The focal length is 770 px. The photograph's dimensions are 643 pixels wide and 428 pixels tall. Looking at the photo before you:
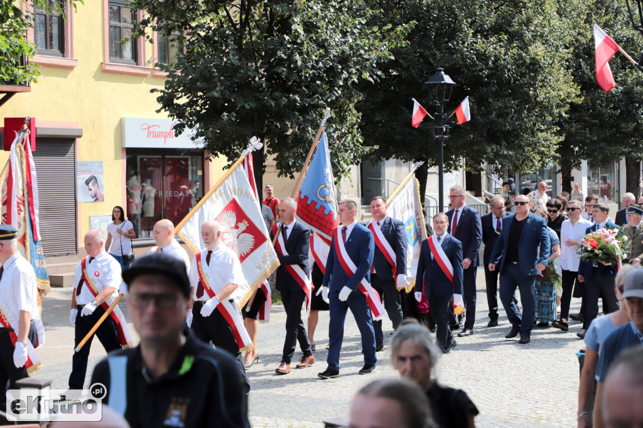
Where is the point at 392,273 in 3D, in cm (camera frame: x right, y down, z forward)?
(92, 78, 1003)

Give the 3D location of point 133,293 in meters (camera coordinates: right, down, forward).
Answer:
(-0.67, 0.28, 2.74)

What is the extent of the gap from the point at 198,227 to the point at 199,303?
141cm

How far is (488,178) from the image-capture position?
35.4 meters

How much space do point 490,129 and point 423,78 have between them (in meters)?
2.26

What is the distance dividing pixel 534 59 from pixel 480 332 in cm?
1005

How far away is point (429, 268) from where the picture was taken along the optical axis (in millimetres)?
9977

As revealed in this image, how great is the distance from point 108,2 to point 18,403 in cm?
1523

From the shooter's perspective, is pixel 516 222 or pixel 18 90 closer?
pixel 516 222

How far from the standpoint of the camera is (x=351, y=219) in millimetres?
9016

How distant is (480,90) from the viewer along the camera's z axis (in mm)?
19266

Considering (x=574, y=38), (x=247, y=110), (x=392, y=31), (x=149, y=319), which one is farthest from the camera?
(x=574, y=38)

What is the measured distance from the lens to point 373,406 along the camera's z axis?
2.17 m

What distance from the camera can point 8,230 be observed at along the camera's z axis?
6520 millimetres

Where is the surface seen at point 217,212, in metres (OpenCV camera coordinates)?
(-1.20, -0.02, 8.89)

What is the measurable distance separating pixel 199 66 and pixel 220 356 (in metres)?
11.2

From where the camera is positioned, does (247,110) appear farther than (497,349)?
Yes

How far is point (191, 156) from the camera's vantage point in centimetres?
2166

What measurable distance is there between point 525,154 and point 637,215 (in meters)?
8.64

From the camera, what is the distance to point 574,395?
7.61m

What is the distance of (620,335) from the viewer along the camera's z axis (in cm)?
405

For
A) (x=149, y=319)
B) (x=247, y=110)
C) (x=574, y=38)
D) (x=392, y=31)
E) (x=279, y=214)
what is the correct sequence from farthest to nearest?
(x=574, y=38) → (x=392, y=31) → (x=247, y=110) → (x=279, y=214) → (x=149, y=319)
